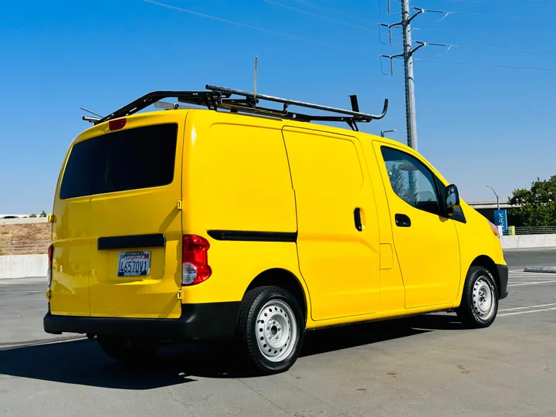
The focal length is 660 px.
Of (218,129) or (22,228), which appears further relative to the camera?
(22,228)

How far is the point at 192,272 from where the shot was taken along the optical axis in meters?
5.20

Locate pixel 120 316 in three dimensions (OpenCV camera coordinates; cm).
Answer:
(-132, 90, 553)

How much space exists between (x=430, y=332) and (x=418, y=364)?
2.07m

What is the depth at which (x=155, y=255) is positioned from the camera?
5.39 m

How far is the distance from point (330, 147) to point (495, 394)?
112 inches

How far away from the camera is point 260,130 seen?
19.7ft

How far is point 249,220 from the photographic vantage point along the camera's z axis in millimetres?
5629

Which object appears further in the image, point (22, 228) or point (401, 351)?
point (22, 228)

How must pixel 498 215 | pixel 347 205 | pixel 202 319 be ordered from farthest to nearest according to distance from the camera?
1. pixel 498 215
2. pixel 347 205
3. pixel 202 319

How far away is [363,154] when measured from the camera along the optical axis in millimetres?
7000

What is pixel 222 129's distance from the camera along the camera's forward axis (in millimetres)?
5703

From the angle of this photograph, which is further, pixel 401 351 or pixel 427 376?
pixel 401 351

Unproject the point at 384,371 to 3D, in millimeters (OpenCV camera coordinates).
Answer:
(930, 1424, 5809)

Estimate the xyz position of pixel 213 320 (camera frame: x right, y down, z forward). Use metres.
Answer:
(-0.51, 0.89, 5.25)

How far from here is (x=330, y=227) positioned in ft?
20.7

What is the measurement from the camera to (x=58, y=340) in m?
8.60

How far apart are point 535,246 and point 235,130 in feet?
156

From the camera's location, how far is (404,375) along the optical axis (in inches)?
220

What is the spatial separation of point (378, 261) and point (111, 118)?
3.02m

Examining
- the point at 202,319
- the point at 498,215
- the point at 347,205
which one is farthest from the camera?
the point at 498,215

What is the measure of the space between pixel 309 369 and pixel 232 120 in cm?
233

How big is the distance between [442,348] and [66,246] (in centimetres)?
390
